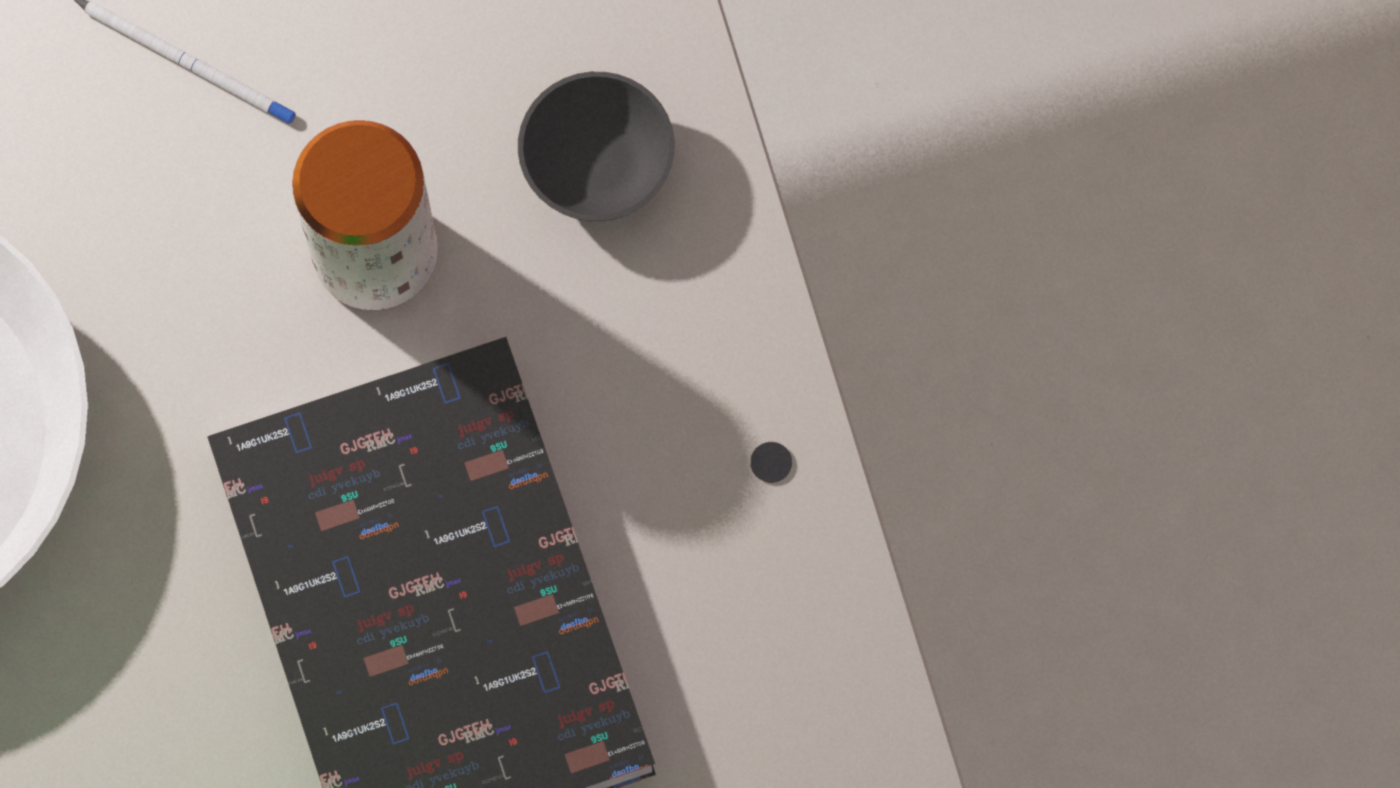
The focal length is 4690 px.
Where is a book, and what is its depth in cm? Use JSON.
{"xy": [431, 586], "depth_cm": 237.6}
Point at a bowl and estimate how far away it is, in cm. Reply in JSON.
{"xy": [596, 146], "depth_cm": 246.6}
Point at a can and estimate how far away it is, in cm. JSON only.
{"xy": [365, 214], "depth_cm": 233.3}
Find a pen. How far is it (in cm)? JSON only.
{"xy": [187, 61], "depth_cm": 247.7}
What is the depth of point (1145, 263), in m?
3.315
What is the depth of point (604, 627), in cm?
237.0
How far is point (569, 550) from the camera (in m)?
2.381
